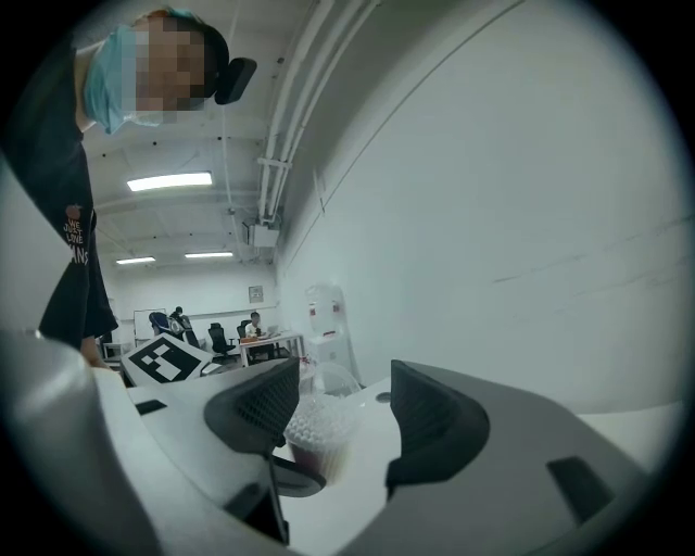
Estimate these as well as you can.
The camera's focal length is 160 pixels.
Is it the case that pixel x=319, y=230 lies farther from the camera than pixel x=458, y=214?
yes

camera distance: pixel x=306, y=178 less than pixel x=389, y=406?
no

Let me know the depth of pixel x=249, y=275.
4.700 metres

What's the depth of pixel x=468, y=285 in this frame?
0.548 metres

